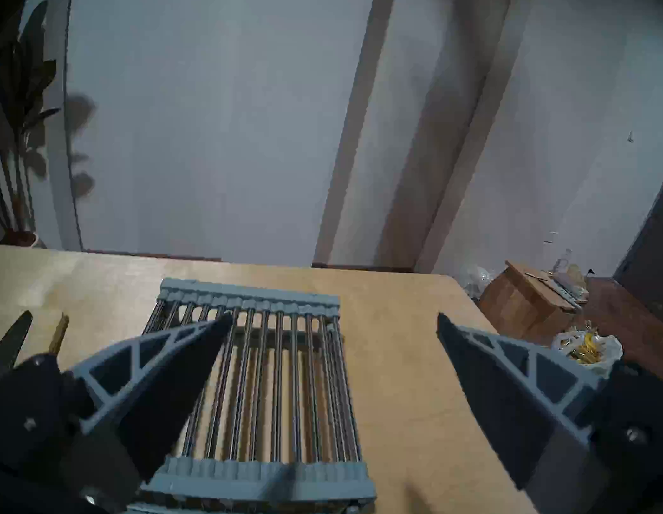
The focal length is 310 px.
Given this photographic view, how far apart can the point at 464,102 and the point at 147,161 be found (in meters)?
1.70

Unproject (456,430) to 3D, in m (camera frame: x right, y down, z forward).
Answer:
(0.156, 0.219, 0.370)

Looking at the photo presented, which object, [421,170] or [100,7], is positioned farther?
[421,170]

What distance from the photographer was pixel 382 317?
52.3 centimetres

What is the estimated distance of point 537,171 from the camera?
5.711 feet

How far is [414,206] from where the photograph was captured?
1.92 meters

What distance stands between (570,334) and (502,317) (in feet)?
1.39

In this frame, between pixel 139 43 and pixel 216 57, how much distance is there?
13.64 inches

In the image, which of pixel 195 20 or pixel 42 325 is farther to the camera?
pixel 195 20

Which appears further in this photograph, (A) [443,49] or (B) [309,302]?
(A) [443,49]

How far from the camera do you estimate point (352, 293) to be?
55.7cm

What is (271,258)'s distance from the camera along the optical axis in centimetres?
166.2

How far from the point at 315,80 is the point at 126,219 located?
121.8cm

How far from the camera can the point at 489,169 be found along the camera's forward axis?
1.66 meters

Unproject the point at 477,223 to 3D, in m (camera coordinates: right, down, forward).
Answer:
(0.896, -0.198, 1.848)

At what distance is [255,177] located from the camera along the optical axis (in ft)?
4.61

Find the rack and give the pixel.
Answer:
(256, 385)

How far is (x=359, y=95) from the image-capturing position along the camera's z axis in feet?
4.85
